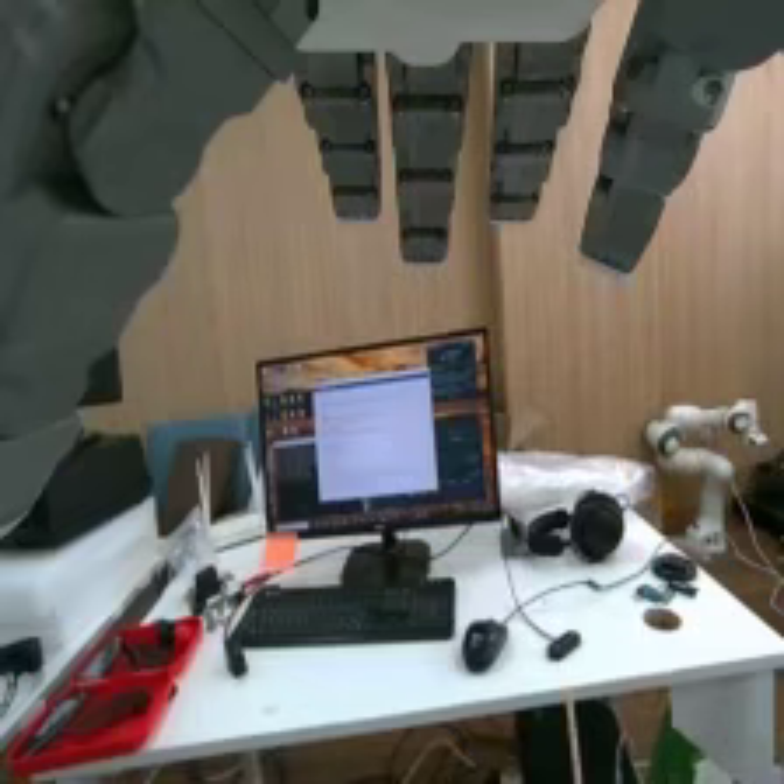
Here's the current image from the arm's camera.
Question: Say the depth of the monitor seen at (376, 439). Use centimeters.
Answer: 107.1 centimeters.

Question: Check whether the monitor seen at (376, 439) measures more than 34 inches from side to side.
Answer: No.

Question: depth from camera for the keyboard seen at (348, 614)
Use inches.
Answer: 36.9 inches.

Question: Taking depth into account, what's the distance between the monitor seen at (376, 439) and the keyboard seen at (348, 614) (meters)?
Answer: 0.287 meters.

